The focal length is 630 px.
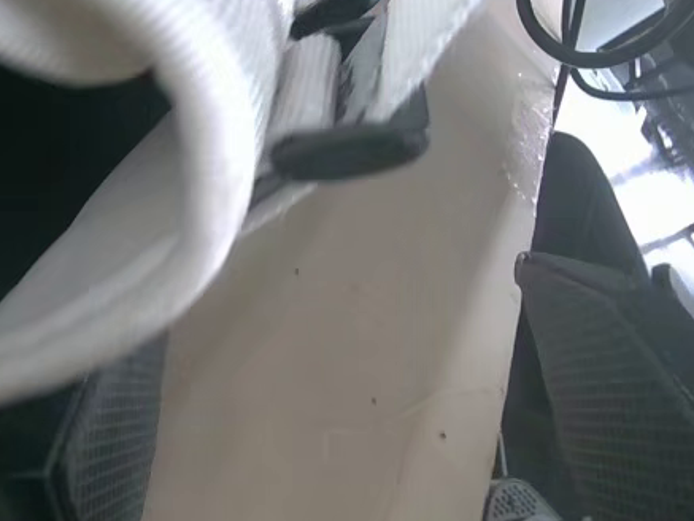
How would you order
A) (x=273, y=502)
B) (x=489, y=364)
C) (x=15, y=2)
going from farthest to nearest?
(x=489, y=364) > (x=273, y=502) > (x=15, y=2)

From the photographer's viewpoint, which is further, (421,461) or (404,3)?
(421,461)

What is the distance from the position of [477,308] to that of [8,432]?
17.6 cm

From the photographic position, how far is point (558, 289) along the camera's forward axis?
0.093 meters

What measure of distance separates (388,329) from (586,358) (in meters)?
0.101

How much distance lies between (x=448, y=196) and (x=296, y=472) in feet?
0.442

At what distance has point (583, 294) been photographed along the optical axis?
3.33 inches

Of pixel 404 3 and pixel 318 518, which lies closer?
pixel 404 3

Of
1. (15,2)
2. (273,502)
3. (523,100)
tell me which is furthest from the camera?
(523,100)

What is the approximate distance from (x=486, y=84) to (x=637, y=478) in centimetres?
26.7

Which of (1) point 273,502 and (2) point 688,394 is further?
(1) point 273,502

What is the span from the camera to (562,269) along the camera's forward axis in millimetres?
93

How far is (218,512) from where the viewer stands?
11.9cm

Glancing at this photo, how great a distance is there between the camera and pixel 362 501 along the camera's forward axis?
146mm

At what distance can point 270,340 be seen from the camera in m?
0.149

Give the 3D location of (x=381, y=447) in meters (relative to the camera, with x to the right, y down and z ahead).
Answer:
(0.009, 0.047, 0.158)

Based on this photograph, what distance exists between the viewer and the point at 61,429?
0.059 meters

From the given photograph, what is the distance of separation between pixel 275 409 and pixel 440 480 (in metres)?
0.053

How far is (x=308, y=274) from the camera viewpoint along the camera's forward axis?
0.554 feet

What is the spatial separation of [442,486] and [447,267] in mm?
78

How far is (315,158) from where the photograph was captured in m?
0.065

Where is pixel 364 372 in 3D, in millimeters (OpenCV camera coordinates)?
(4, 30, 167)

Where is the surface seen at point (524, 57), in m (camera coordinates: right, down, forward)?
(0.100, -0.115, 0.361)
